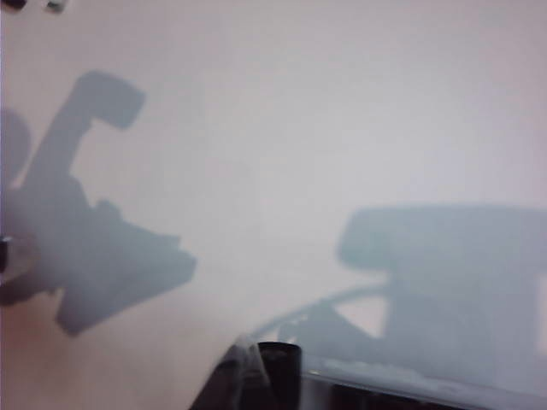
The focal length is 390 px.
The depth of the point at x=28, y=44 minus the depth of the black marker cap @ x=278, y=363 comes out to 16.3 cm.
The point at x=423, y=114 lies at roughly 17.3 cm from the camera.
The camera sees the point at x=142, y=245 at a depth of 19.6 cm.
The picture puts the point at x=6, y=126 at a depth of 25.6 cm.
